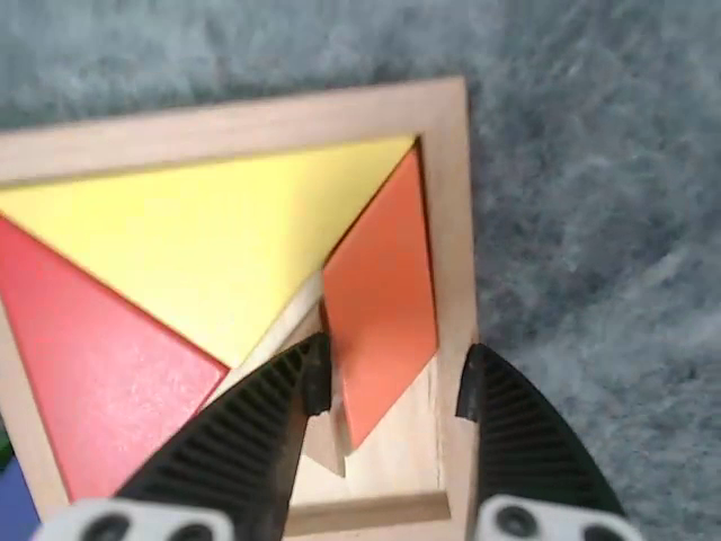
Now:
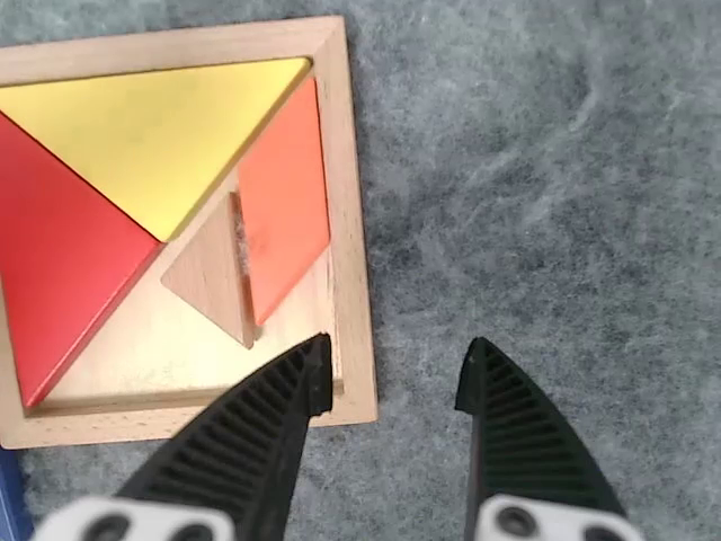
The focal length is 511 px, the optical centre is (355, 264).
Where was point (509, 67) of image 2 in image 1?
[686, 133]
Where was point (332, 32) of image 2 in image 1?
[449, 100]
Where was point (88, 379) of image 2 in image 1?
hidden
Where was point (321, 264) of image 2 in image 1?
[424, 376]
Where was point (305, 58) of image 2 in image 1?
[409, 135]
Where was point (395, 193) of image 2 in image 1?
[515, 293]
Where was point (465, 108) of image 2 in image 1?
[617, 189]
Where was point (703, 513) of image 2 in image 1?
out of view
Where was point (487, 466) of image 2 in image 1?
on the gripper
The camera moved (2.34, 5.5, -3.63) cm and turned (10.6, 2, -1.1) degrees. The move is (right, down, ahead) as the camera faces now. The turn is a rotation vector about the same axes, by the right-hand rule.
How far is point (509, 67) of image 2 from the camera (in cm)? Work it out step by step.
Same point in image 1: (686, 133)
Lens distortion: small
With the camera's turn undone = (686, 133) rotated by (-10.6, -2, 1.1) degrees = (654, 238)
Disparity in y = 238 - 67 = 171 px
Pixels from centre = 238 - 264 = -26 px
Depth = (focal length · move down - pixels from centre · move ahead) / disparity = (511 · 5.5 - (-26) · (-3.63)) / 171 = (2810.5 - 94.38) / 171 = 2716.12 / 171 = 15.9 cm
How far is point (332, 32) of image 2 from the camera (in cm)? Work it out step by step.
Same point in image 1: (449, 100)
Lens distortion: small
With the camera's turn undone = (449, 100) rotated by (-10.6, -2, 1.1) degrees = (429, 202)
Disparity in y = 202 - 32 = 170 px
Pixels from centre = 202 - 264 = -62 px
Depth = (focal length · move down - pixels from centre · move ahead) / disparity = (511 · 5.5 - (-62) · (-3.63)) / 170 = (2810.5 - 225.06) / 170 = 2585.44 / 170 = 15.2 cm
